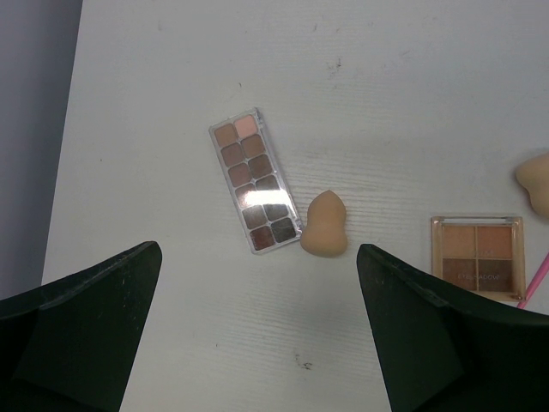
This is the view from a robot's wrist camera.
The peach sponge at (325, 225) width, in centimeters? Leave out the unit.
3.3
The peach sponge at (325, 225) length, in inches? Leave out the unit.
2.1
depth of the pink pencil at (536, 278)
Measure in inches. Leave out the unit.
10.4
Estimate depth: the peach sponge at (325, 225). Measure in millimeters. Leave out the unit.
269
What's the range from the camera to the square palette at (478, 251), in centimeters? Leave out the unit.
26.9
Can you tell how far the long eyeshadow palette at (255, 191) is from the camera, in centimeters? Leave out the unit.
31.1
